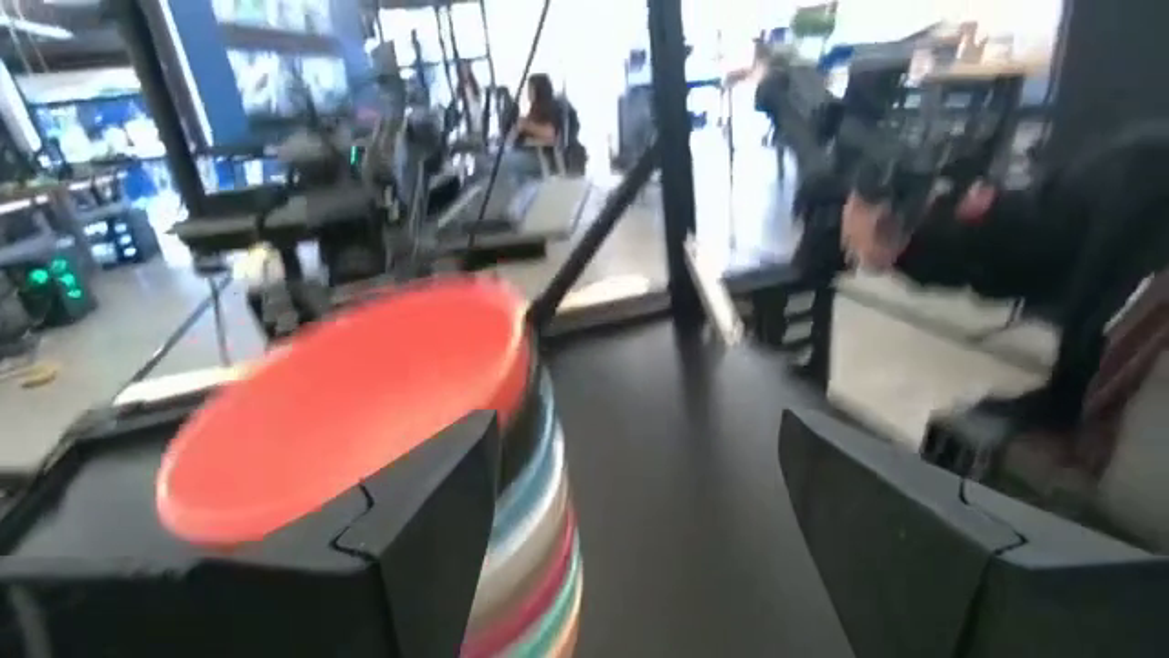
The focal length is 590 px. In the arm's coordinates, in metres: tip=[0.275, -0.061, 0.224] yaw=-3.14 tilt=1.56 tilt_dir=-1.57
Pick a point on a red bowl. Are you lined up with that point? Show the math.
Red bowl: pixel (347, 419)
Spot straight below the gripper: below the picture
Gap right in the picture: about -0.136 m
Gap up in the picture: about 0.152 m
Picture right, in the arm's axes = (cos(yaw), sin(yaw)) = (cos(-3.14), sin(-3.14)) = (-1.000, -0.002)
Picture up, in the arm's axes = (-sin(yaw), cos(yaw)) = (0.002, -1.000)
Move = gap right * picture right + gap up * picture up = -0.136 * (-1.000, -0.002) + 0.152 * (0.002, -1.000) = (0.136, -0.152) m
Goal = tip + move = (0.275, -0.061) + (0.136, -0.152) = (0.411, -0.213) m
Distance to move = sqrt(0.136^2 + (-0.152)^2) = 0.204 m
Lined up (within 0.02 m)? 0.204 >= 0.02, so no
